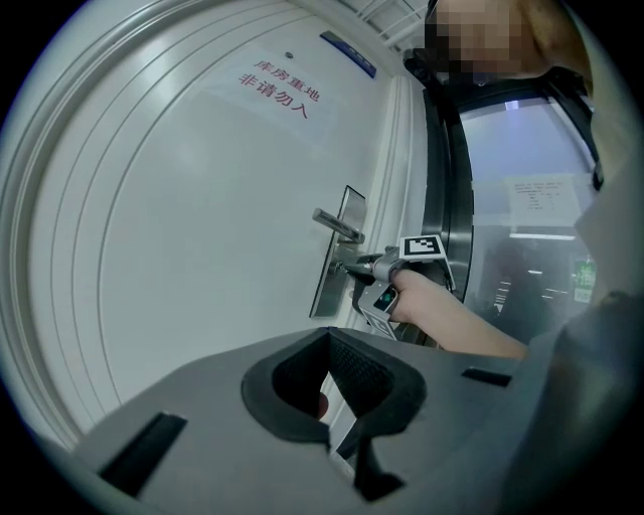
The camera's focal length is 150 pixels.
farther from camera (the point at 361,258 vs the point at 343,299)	point at 343,299
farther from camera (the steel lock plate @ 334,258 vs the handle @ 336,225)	steel lock plate
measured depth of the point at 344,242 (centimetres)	35.7
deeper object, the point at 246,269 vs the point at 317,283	point at 317,283
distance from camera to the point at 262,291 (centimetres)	27.2
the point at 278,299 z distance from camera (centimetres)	29.0
